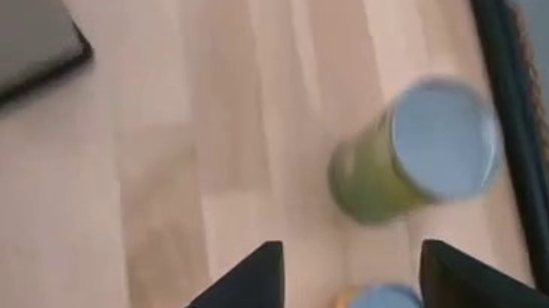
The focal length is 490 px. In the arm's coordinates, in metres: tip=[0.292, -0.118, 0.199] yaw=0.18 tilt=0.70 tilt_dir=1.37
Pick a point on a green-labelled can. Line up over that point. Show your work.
Green-labelled can: at (417, 154)
Going straight down, the gripper lands at: (229, 304)
Error right in the picture ~ 0.081 m
Error up in the picture ~ 0.074 m
Picture right, in the arm's axes = (cos(yaw), sin(yaw)) = (cos(0.18), sin(0.18)) = (0.984, 0.179)
Picture up, in the arm's axes = (-sin(yaw), cos(yaw)) = (-0.179, 0.984)
Move = error right * picture right + error up * picture up = 0.081 * (0.984, 0.179) + 0.074 * (-0.179, 0.984) = (0.066, 0.087) m
New position = tip + move = (0.292, -0.118) + (0.066, 0.087) = (0.358, -0.031) m
Length of the move = sqrt(0.066**2 + 0.087**2) = 0.109 m
Lined up before moving (within 0.02 m)? 0.109 >= 0.02, so no
